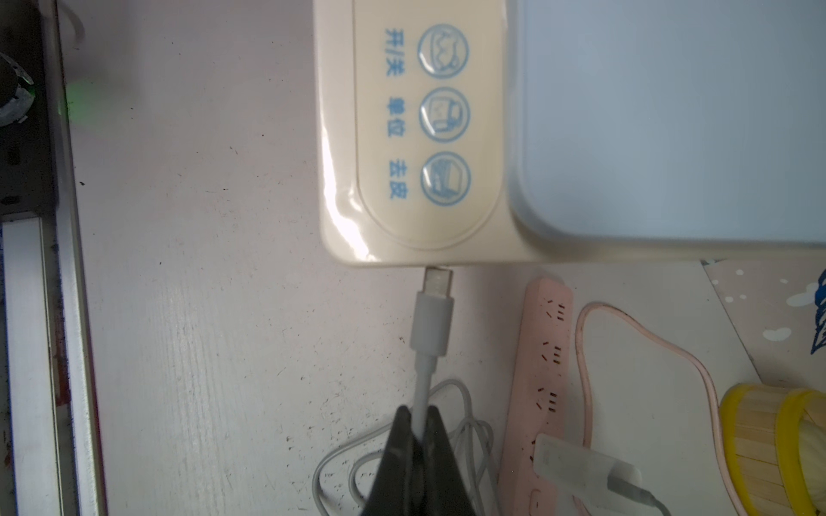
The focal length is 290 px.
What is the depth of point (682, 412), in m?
0.35
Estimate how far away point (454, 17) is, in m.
0.08
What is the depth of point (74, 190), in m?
0.24
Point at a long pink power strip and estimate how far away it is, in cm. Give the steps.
Pixel: (540, 371)
Endpoints: (511, 395), (564, 401)
Apparent size = sqrt((564 - 511)^2 + (401 - 395)^2) = 53 px
Physical size ≈ 5.0 cm
Distance = focal length * physical size / apparent size = 290 * 5.0 / 53 = 27.4 cm
